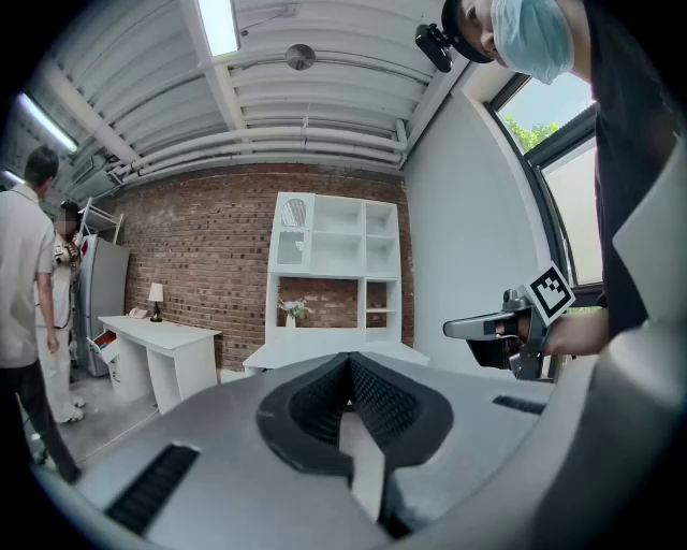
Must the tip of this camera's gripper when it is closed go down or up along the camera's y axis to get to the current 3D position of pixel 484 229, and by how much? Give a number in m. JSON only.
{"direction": "up", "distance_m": 0.335}

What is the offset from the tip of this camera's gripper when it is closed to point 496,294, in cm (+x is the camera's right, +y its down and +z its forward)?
(88.5, 7.7, 64.5)

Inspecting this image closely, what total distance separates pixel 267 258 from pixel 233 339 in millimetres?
832

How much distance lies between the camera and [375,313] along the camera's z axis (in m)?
1.491

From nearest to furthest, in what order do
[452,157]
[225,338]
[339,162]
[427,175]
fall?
1. [452,157]
2. [225,338]
3. [427,175]
4. [339,162]

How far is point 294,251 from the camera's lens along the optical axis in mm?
1147

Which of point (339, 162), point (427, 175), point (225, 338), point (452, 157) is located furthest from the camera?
point (339, 162)

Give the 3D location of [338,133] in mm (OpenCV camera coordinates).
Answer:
(-68, -1282, 1220)

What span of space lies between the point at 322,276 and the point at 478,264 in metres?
1.139

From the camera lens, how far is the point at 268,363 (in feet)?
2.324

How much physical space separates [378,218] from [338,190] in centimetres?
53.3

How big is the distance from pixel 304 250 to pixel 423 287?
3.779 feet

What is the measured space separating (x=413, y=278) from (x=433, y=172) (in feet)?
3.581

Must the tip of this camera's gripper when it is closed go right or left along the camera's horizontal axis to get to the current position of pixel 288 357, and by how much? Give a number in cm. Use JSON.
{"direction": "left", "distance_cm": 33.4}

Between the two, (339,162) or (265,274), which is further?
(339,162)

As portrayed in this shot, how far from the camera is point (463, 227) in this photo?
3.345 ft

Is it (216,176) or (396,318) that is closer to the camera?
(396,318)

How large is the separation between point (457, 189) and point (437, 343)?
1278 millimetres

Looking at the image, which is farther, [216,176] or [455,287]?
[216,176]

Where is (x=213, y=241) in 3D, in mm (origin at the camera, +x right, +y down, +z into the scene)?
(-1327, -319, 1340)

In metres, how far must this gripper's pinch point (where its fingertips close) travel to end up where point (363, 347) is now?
1.084

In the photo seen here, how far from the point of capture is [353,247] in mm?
1478

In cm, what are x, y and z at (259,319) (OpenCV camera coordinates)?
(-78.1, 42.0, 133.0)

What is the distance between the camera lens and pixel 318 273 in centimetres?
117.3

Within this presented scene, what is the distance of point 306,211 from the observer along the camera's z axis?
3.936ft

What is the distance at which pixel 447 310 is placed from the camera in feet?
3.827

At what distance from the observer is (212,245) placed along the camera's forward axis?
1333 millimetres
